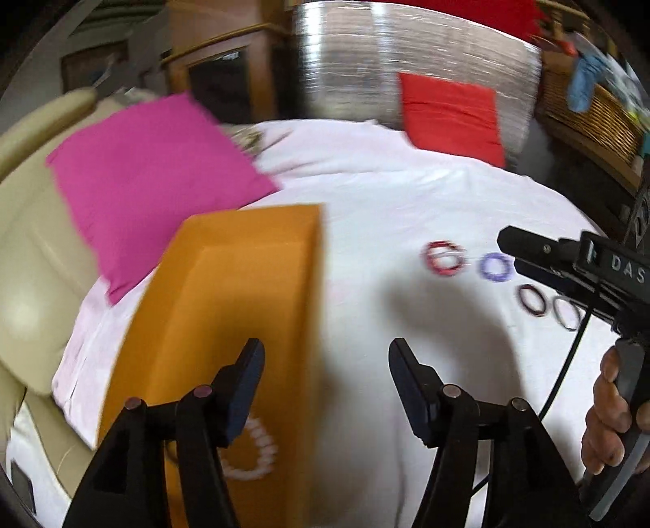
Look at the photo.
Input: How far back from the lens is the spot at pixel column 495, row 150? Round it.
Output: Around 26 inches.
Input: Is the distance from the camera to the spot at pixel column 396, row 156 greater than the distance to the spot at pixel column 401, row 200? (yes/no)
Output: Yes.
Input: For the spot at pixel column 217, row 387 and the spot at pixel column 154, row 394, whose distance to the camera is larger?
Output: The spot at pixel column 154, row 394.
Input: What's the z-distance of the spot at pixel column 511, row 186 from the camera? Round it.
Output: Around 20 inches.
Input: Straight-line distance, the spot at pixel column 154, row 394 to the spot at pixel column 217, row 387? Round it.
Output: Around 8 inches.
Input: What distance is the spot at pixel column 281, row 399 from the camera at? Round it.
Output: Around 8 inches.
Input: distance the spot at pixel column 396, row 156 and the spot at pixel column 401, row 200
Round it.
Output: Around 8 inches.
